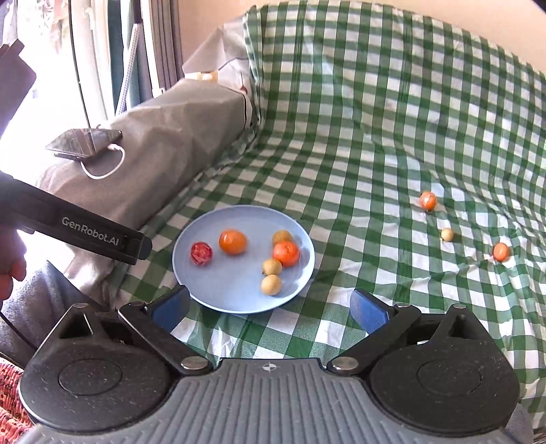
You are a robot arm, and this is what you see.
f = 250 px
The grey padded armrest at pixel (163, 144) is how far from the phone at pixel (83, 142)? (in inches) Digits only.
5.6
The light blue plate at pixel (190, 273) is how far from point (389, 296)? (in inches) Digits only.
11.0
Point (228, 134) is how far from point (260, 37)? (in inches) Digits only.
13.0
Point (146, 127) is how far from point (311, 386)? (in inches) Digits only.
17.3
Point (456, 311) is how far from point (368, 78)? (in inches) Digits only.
26.0
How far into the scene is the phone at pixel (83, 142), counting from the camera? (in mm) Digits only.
301
